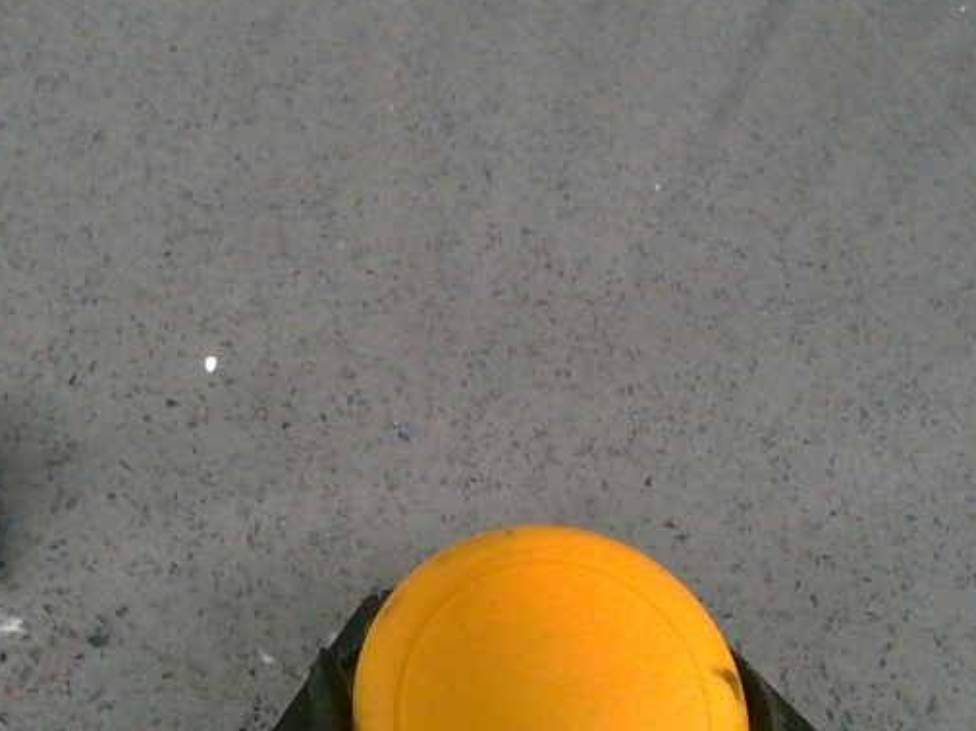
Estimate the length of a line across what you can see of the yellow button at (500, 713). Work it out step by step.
Real span ≈ 3.7 cm
Edges: (353, 713), (747, 713)
Span in pixels = 747 - 353 = 394 px
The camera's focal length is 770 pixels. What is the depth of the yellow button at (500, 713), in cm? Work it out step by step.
Distance = focal length * real span / span in pixels = 770 * 3.7 / 394 = 7.2 cm
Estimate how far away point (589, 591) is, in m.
0.077
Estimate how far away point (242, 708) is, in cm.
16.7
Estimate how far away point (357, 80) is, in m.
0.302
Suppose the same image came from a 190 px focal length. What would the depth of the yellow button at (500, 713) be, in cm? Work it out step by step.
Distance = focal length * real span / span in pixels = 190 * 3.7 / 394 = 1.8 cm
